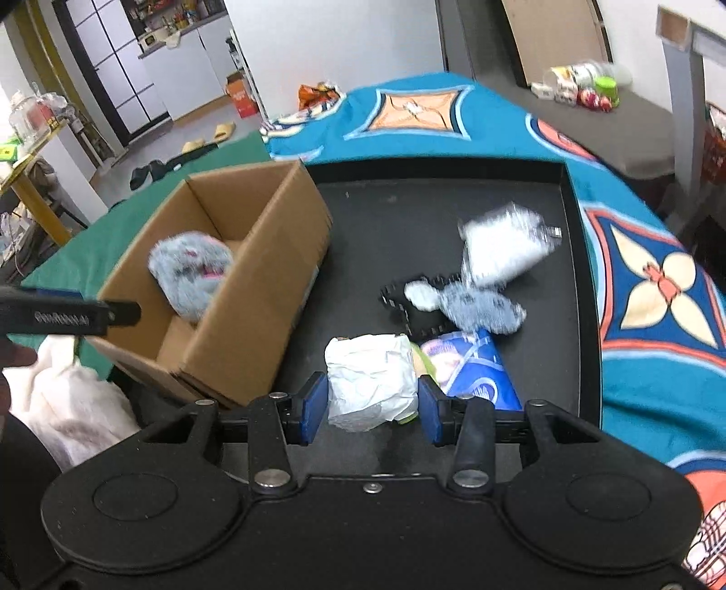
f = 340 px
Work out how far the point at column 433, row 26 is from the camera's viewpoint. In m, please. Roughly 1.209 metres
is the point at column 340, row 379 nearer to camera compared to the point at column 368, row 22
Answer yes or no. Yes
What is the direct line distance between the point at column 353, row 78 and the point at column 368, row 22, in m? Roughly 0.291 metres
